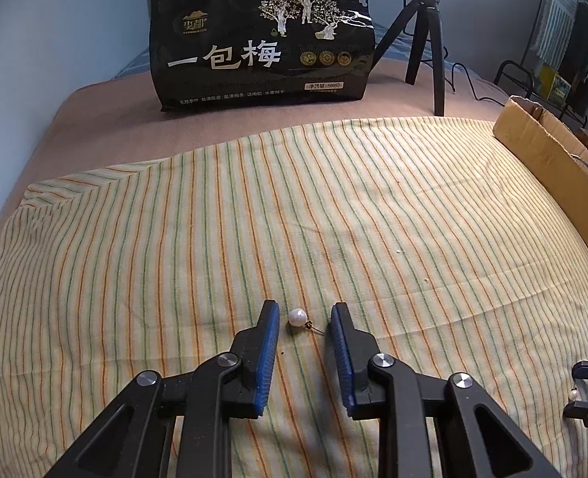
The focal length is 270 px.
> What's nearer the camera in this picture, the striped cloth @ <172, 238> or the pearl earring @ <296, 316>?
The pearl earring, it seems.
